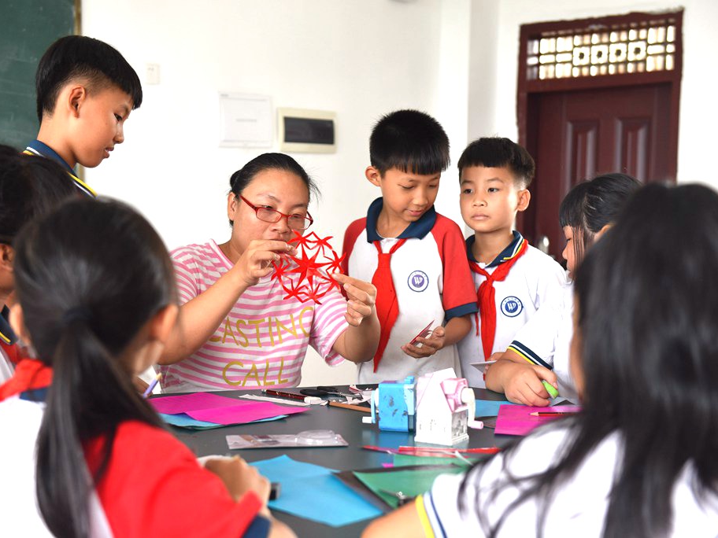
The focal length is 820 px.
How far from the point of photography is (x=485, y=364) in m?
2.21

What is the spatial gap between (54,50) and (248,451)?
1.23m

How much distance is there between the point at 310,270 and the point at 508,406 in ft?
2.10

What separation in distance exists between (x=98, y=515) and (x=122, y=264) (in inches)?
11.5

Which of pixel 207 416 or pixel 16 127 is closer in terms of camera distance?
pixel 207 416

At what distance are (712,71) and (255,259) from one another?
3616 mm

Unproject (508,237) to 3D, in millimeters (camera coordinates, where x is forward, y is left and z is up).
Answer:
(2747, -501, 107)

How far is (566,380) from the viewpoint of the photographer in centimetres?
206

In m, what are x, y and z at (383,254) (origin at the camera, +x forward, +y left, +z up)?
(2.67, -0.08, 0.05)

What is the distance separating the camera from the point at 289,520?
3.87ft

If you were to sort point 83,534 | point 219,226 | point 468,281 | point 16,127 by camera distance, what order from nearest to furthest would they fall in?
point 83,534
point 468,281
point 16,127
point 219,226

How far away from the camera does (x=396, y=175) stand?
104 inches

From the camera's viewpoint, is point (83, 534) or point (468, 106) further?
point (468, 106)

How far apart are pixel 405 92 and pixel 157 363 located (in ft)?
11.2

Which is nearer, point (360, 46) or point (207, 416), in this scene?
point (207, 416)

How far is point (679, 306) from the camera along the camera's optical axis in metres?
0.86

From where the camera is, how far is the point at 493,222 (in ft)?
8.81

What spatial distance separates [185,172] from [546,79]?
2.42 metres

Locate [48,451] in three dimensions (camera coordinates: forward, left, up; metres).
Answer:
(0.90, 0.35, -0.20)

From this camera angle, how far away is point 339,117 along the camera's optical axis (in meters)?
4.82

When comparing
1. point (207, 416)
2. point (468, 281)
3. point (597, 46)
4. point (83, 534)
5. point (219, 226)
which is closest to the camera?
point (83, 534)

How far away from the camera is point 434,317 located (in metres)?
2.63

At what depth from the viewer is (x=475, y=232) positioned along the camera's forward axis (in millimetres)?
2791
